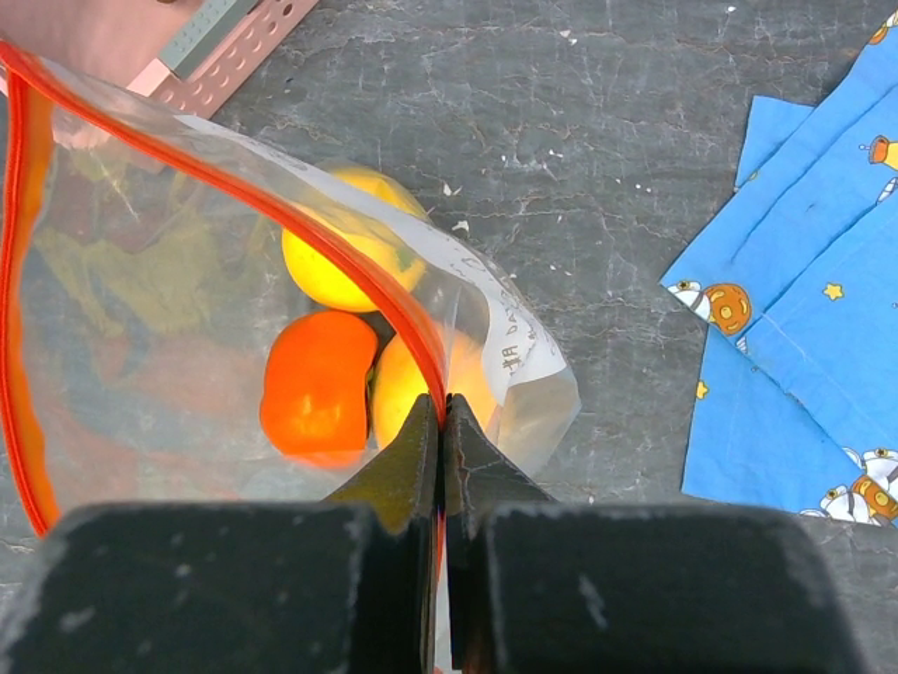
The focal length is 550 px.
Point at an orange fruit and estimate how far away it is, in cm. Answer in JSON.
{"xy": [313, 410], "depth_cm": 28.3}
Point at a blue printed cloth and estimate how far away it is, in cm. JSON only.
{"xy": [787, 273], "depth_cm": 35.4}
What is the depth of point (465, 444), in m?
0.105
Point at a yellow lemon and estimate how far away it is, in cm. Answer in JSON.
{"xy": [323, 281], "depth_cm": 29.2}
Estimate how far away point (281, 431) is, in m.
0.289
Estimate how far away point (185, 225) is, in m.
0.354
